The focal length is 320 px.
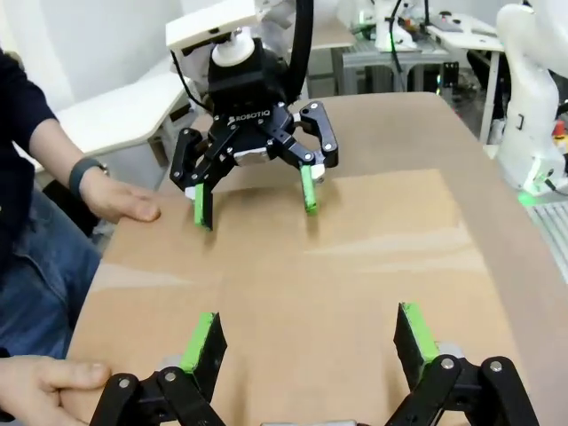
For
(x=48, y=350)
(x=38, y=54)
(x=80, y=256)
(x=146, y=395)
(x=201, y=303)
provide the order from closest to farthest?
(x=146, y=395) < (x=201, y=303) < (x=48, y=350) < (x=80, y=256) < (x=38, y=54)

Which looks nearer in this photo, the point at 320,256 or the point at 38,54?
the point at 320,256

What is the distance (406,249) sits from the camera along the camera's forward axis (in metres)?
0.245

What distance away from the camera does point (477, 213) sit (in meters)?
0.386

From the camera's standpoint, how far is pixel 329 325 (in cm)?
21.0

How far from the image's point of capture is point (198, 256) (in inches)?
10.76

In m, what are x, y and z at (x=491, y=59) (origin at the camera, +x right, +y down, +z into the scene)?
(1.114, -0.848, 1.329)

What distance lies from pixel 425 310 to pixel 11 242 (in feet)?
1.670

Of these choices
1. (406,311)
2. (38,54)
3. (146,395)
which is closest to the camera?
(146,395)

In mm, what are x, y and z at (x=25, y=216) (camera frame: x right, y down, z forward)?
(-390, -3, 375)

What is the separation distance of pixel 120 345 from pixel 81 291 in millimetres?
350

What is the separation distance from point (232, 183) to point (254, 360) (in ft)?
1.172

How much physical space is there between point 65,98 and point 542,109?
181.6 centimetres

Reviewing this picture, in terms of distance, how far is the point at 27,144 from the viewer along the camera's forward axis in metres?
0.355

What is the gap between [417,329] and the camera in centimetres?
11.7

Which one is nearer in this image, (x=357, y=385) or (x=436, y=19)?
(x=357, y=385)

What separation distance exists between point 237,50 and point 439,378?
0.907 feet

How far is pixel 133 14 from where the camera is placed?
1718 millimetres

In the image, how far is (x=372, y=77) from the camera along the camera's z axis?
186.8cm

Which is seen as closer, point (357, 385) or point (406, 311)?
point (406, 311)

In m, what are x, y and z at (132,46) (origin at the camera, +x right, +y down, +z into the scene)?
(-0.980, -1.110, 1.725)

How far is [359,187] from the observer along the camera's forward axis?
307mm

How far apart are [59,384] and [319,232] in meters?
0.249
